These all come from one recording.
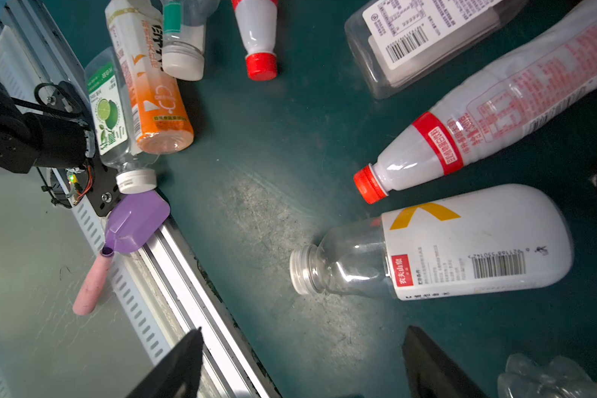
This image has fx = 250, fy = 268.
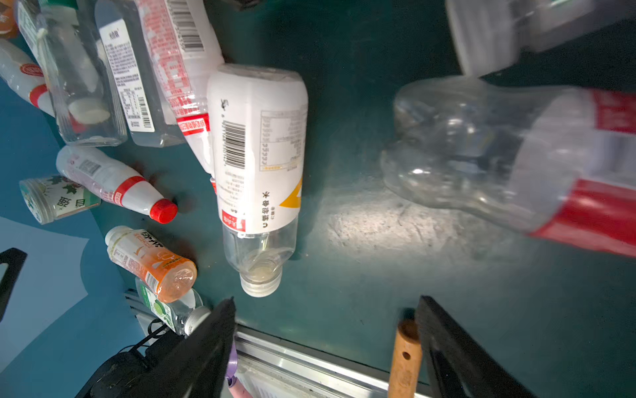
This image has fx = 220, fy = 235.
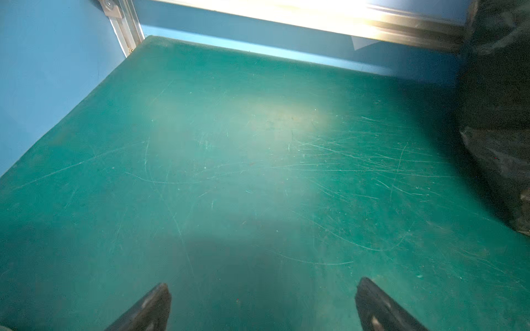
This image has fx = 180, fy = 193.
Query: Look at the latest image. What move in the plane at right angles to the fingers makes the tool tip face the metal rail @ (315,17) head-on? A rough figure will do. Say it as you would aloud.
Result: Eighty-three millimetres right, one hundred sixty-three millimetres up
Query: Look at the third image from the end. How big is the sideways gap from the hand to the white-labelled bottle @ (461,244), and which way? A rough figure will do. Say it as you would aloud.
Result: One hundred seven millimetres right
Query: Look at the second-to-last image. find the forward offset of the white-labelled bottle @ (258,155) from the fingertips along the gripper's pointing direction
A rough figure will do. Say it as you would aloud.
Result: Seventy-four millimetres
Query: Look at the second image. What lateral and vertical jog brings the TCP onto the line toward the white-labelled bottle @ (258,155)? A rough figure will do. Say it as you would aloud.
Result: Thirty-seven millimetres left, thirty-nine millimetres up
